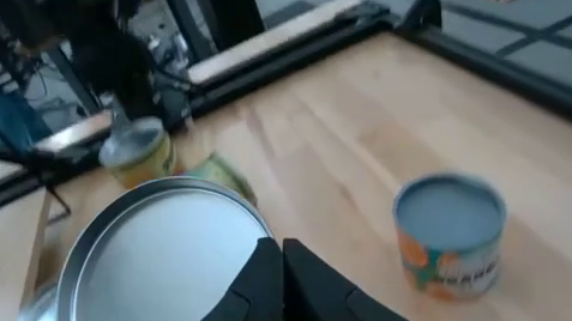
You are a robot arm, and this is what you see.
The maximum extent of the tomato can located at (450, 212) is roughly 83 mm.
